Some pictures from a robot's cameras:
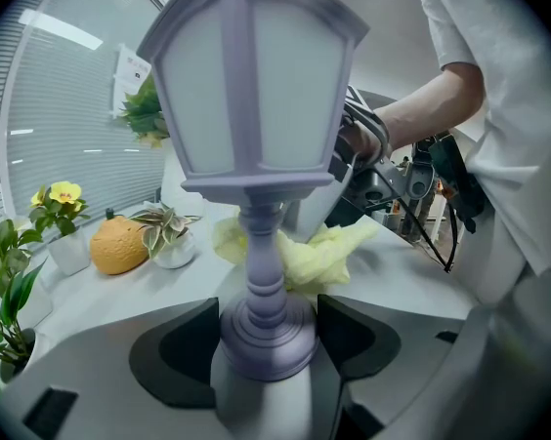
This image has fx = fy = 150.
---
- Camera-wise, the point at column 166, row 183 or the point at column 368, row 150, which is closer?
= point at column 368, row 150
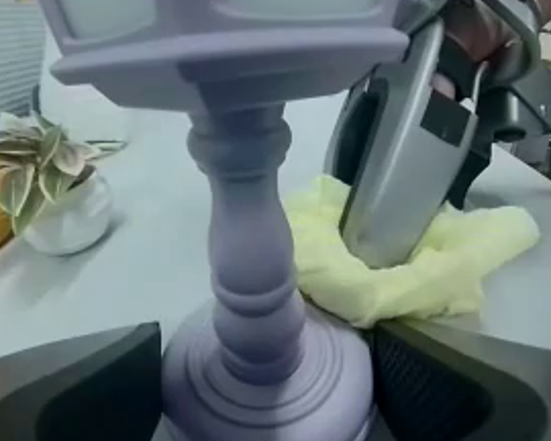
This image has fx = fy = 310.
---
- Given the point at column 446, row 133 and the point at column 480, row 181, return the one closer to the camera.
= point at column 446, row 133
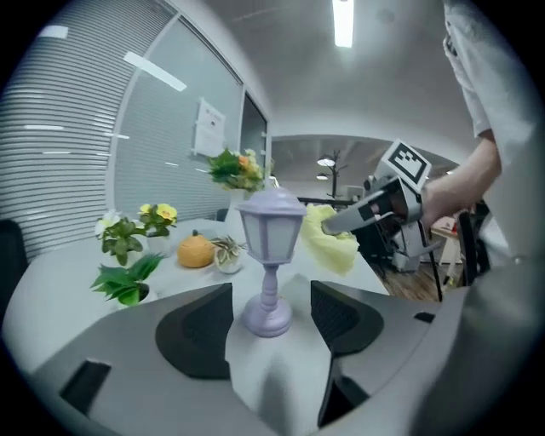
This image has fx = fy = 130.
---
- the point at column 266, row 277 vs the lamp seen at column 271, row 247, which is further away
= point at column 266, row 277
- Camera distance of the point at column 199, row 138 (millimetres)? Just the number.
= 827
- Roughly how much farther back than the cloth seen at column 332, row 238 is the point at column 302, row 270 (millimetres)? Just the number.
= 151
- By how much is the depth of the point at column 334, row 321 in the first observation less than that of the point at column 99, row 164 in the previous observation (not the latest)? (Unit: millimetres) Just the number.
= 229
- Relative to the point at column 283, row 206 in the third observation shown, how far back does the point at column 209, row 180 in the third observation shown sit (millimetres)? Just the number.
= 912
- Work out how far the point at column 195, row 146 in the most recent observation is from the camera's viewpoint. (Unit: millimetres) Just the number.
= 808
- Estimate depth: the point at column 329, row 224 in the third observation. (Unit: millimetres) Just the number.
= 174
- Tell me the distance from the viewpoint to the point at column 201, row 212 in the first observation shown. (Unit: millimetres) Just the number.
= 355
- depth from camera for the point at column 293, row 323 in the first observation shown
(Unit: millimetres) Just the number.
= 90
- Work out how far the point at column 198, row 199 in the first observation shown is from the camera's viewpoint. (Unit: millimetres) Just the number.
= 337
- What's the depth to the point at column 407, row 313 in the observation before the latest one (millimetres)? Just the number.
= 101
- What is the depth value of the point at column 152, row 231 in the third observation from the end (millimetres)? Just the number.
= 128
